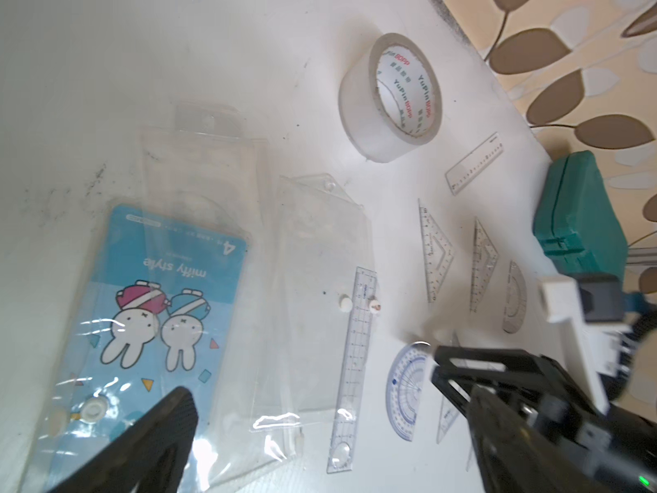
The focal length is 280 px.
point (286, 155) depth: 234 millimeters.
nearer item, point (270, 471) vs point (159, 302): Point (159, 302).
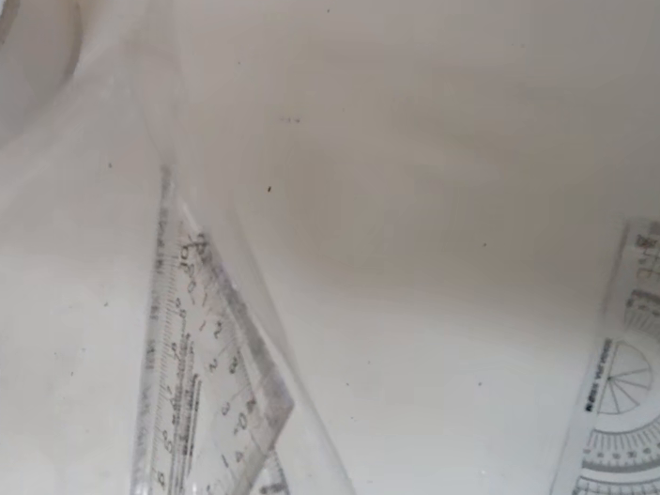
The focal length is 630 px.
point (171, 476) depth: 248 millimeters.
nearer item, point (196, 85) vs point (514, 409): Point (514, 409).
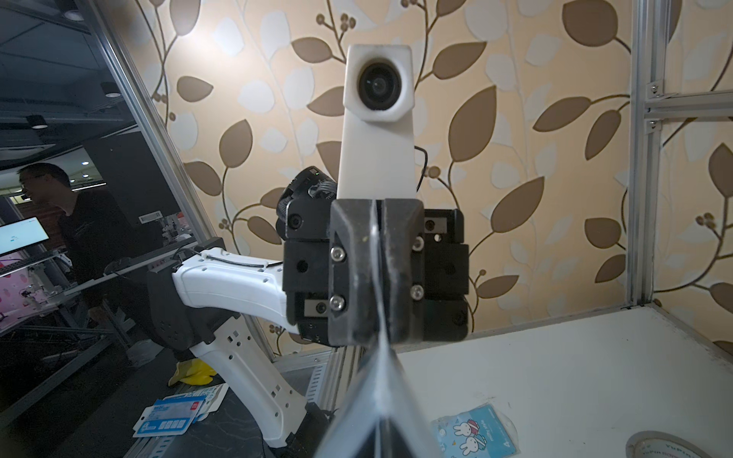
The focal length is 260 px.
point (430, 283) depth: 137 millimeters.
nearer item, point (482, 356) vs point (139, 178): Point (482, 356).
